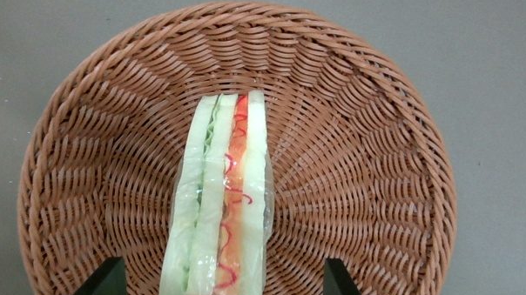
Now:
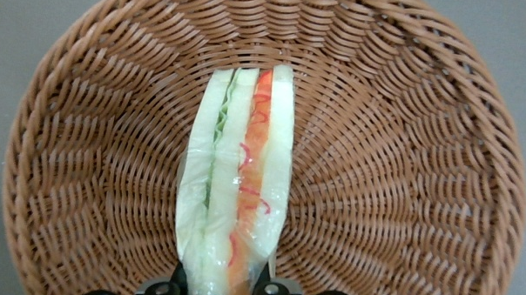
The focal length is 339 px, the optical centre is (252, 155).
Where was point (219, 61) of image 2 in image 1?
[204, 89]
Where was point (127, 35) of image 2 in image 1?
[127, 70]
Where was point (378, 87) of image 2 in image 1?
[337, 107]
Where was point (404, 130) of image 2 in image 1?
[360, 143]
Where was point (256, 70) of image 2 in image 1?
[235, 96]
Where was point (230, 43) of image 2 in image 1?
[212, 73]
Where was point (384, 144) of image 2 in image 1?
[344, 155]
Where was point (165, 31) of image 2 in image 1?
[158, 66]
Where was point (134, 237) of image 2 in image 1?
[131, 243]
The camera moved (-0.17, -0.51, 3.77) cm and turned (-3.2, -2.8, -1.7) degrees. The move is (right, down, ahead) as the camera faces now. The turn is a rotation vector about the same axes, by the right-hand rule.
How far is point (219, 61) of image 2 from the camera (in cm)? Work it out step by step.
Same point in image 1: (204, 89)
Lens distortion: small
Corrected for the turn = (204, 89) rotated by (3.2, 2.8, 1.7) degrees = (223, 68)
Parallax in y = 68 - 61 = 7 px, too small to triangulate
Estimated depth ≈ 21.7 cm
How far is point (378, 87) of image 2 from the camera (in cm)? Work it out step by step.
Same point in image 1: (337, 107)
Lens distortion: small
Corrected for the turn = (337, 107) rotated by (3.2, 2.8, 1.7) degrees = (357, 90)
Parallax in x = 357 - 378 = -21 px
Pixels from centre = 357 - 252 = 105 px
Depth = (focal length · move right - pixels from centre · move ahead) / parallax = (339 · (-0.17) - 105 · 3.77) / (-21) = (-57.63 - 395.85) / (-21) = -453.48 / (-21) = 21.6 cm
